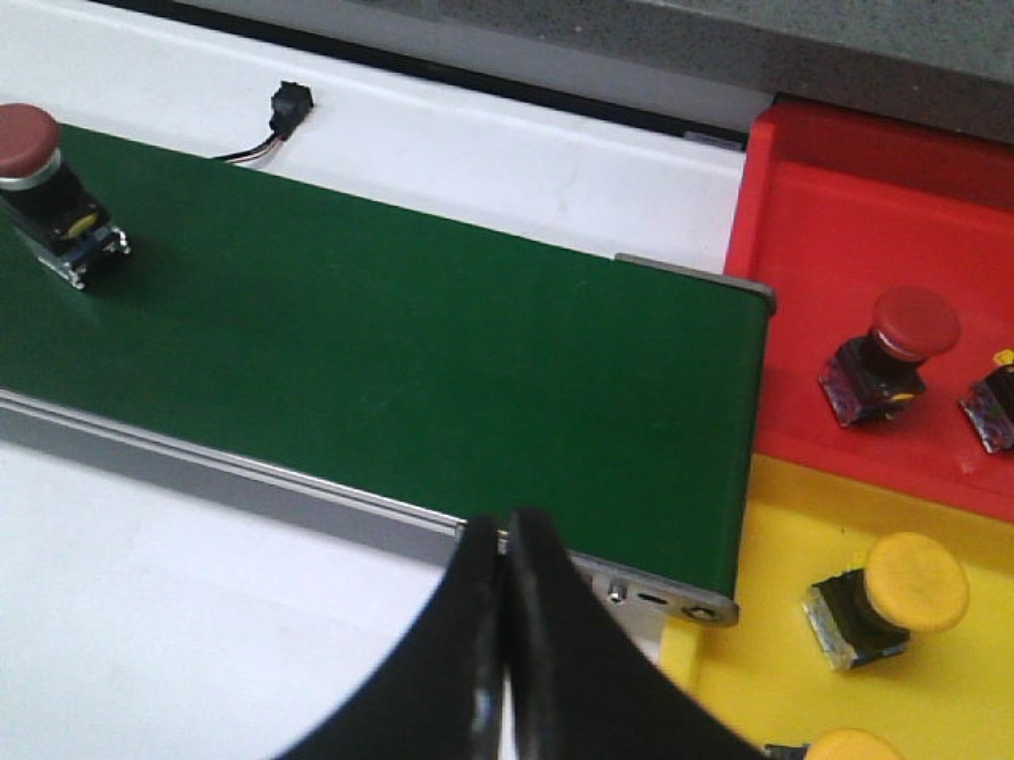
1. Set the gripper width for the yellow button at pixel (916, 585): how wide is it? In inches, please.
1.5 inches
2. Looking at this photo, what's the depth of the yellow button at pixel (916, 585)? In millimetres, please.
290 millimetres
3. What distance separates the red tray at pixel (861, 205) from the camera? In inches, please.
19.3 inches
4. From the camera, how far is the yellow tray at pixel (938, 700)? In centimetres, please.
33.9 centimetres
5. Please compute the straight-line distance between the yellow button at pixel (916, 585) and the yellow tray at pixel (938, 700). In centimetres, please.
8.8 centimetres
